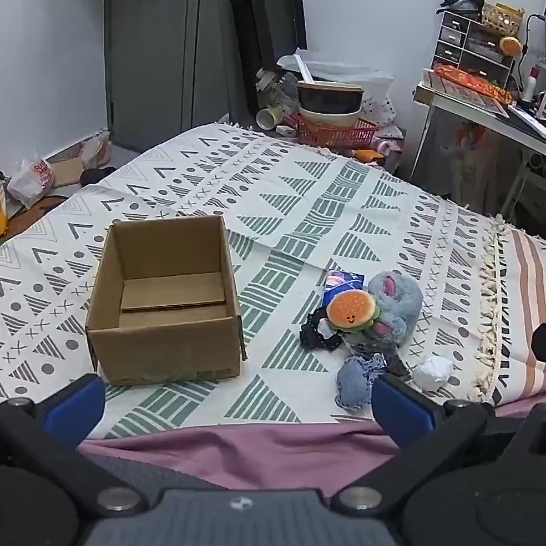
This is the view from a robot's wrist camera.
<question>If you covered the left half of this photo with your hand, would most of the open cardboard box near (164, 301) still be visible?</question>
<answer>no</answer>
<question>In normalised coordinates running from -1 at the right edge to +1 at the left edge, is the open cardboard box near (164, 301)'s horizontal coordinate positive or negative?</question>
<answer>positive</answer>
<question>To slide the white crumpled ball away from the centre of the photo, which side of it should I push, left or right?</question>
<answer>left</answer>
